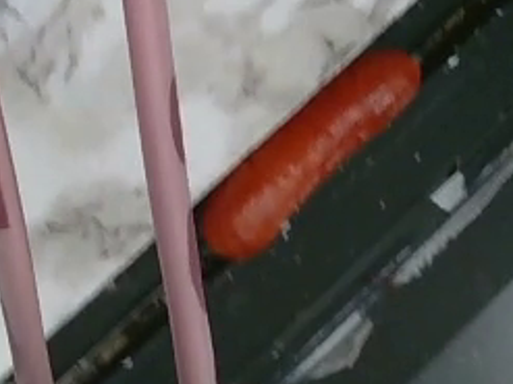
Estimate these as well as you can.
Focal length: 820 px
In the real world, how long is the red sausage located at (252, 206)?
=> Probably 0.095 m.
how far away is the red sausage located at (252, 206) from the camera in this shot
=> 0.270 m.
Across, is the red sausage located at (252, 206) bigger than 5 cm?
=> No.
